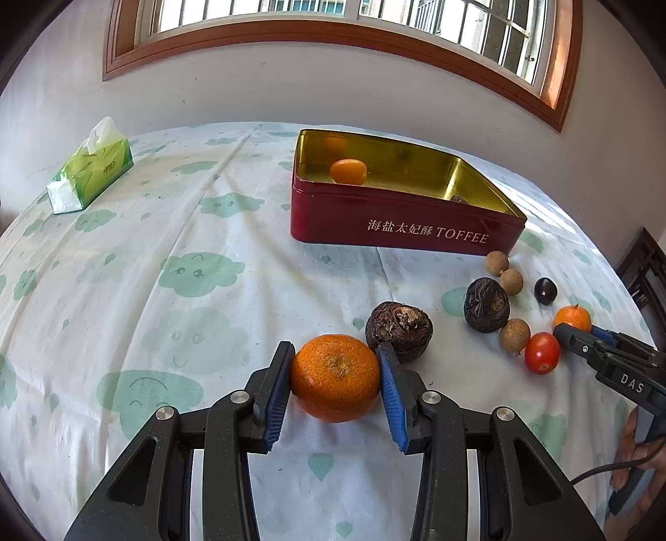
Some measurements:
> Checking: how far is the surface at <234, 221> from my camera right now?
About 208 millimetres from the camera.
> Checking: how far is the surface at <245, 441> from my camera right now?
64 millimetres, roughly.
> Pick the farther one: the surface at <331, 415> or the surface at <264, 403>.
The more distant is the surface at <331, 415>.
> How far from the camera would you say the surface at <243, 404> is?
About 73 millimetres from the camera.
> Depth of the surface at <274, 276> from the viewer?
170 millimetres.
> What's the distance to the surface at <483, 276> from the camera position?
That's 205 millimetres.
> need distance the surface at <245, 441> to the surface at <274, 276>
roughly 119 millimetres
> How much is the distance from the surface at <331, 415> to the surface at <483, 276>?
Roughly 184 millimetres.
